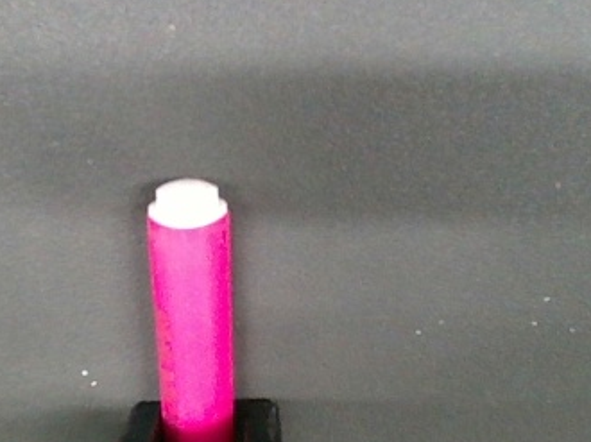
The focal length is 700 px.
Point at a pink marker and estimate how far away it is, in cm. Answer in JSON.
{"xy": [190, 312], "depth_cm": 13.3}
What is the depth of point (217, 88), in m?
0.131
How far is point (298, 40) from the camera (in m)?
0.128
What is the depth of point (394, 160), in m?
0.137
